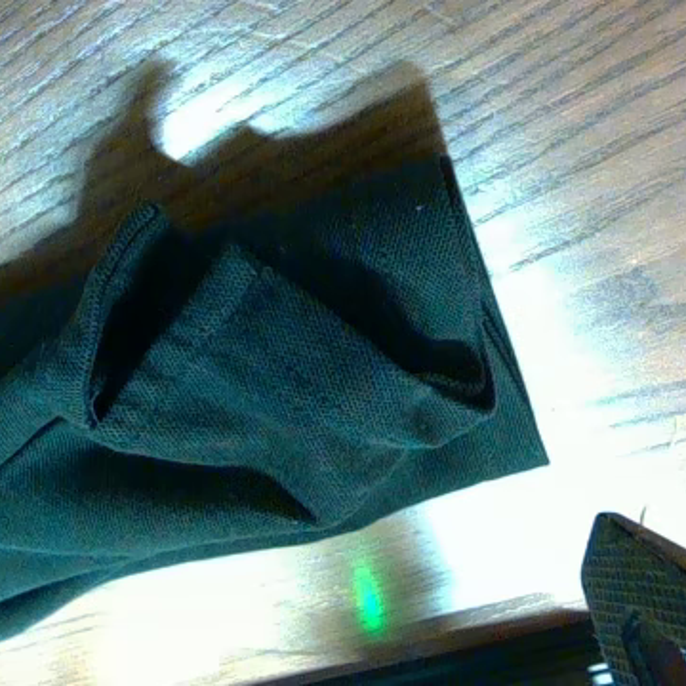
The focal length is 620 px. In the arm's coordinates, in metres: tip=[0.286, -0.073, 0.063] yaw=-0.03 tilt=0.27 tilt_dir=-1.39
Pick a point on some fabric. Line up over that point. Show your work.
Fabric: pixel (210, 406)
Spot straight below the gripper: (264, 400)
Error right in the image ≈ -0.011 m
Error up in the image ≈ -0.002 m
Image right, in the arm's axes = (cos(yaw), sin(yaw)) = (cos(-0.03), sin(-0.03)) = (1.000, -0.030)
Image up, in the arm's axes = (-sin(yaw), cos(yaw)) = (0.030, 1.000)
Move = error right × image right + error up × image up = -0.011 × (1.000, -0.030) + (-0.002) × (0.030, 1.000) = (-0.011, -0.002) m
Goal = tip + move = (0.286, -0.073) + (-0.011, -0.002) = (0.275, -0.075) m
Length of the move = √((-0.011)² + (-0.002)²) = 0.011 m
Lined up to begin with (within 0.02 m)? 0.011 < 0.02, so yes
